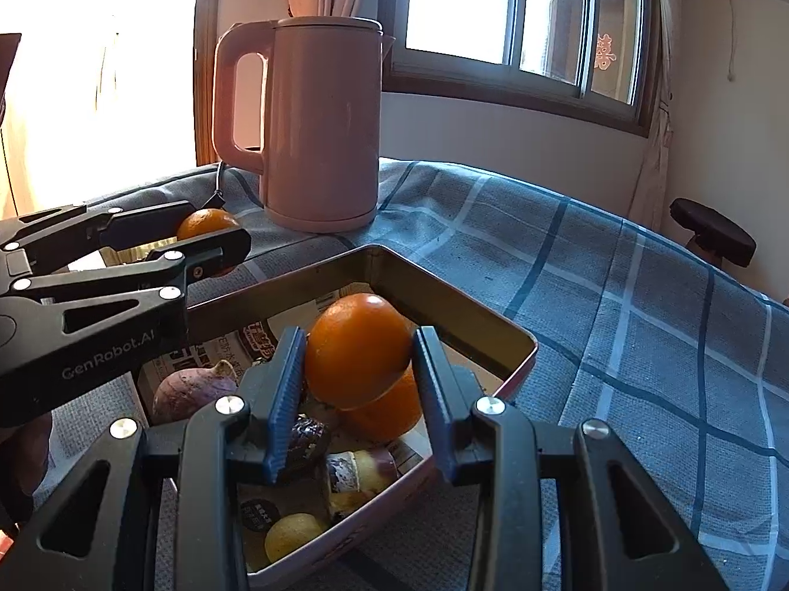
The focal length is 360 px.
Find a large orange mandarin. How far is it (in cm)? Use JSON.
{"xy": [360, 340], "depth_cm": 10.9}
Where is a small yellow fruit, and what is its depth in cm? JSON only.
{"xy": [291, 532], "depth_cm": 10.7}
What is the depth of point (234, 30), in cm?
30.9
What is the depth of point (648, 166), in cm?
166.4
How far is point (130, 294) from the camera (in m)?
0.096
